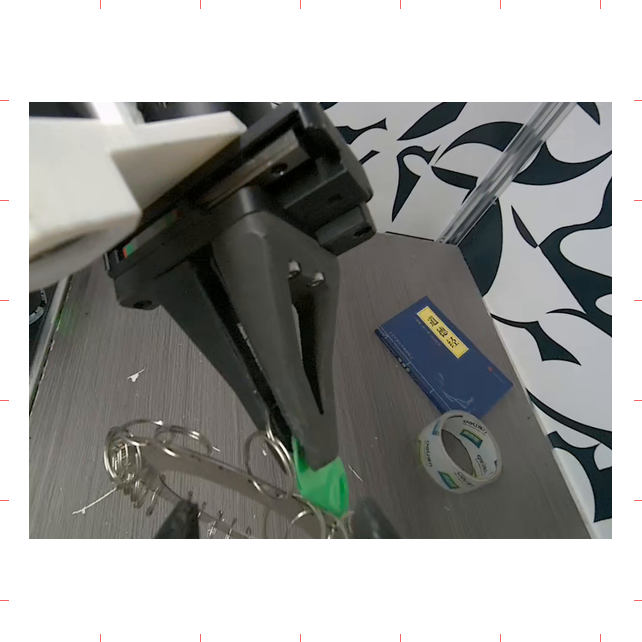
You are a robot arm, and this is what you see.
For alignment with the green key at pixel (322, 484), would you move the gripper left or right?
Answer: The green key at pixel (322, 484)? right.
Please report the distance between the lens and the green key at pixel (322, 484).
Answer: The depth is 5.3 inches.
